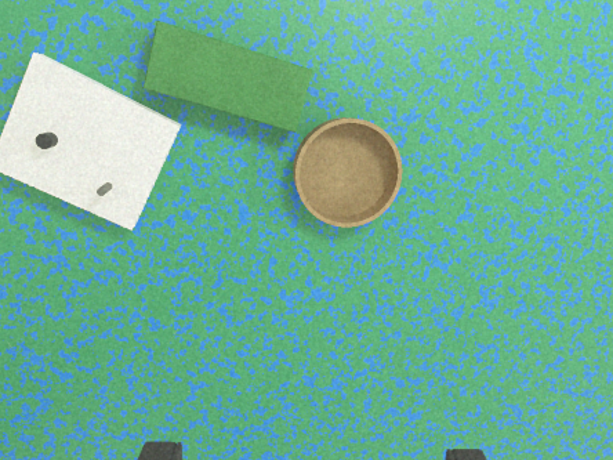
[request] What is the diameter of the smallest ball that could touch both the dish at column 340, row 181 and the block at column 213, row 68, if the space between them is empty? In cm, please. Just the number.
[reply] 1.0
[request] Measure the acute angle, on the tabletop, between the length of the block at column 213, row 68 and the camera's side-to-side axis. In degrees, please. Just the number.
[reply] 16
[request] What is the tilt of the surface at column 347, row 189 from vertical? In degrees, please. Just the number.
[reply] 90
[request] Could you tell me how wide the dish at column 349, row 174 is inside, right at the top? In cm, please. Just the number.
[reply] 7.4
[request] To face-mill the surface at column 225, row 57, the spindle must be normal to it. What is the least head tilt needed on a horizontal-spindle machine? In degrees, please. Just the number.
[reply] 90
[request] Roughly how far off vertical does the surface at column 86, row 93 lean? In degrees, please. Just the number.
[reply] 90
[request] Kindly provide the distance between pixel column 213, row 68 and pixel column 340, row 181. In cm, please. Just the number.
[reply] 12.5
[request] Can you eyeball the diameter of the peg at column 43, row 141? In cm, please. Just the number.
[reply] 1.0
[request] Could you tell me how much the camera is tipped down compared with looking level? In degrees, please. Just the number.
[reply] 74
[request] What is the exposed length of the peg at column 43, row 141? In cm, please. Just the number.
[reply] 1.3
